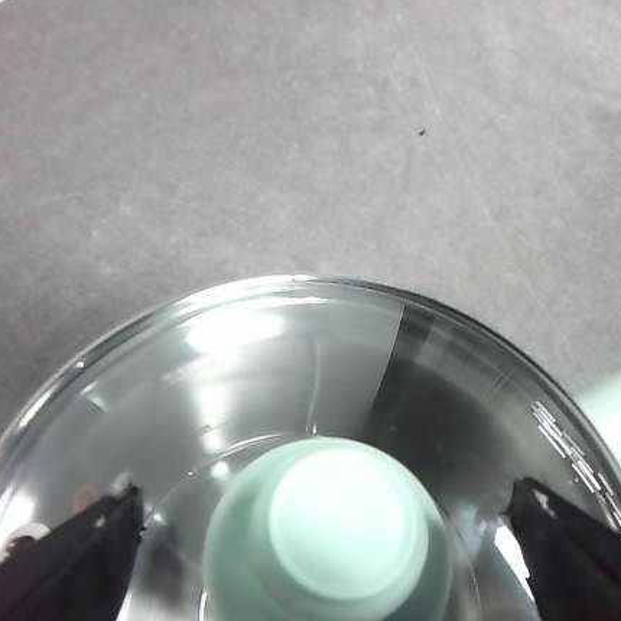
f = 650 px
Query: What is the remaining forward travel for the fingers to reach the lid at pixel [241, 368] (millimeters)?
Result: 66 mm ahead.
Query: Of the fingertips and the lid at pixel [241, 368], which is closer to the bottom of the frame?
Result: The fingertips are closer to the bottom edge than the lid at pixel [241, 368].
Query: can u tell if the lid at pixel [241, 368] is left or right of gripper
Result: Left, as far as I can tell.
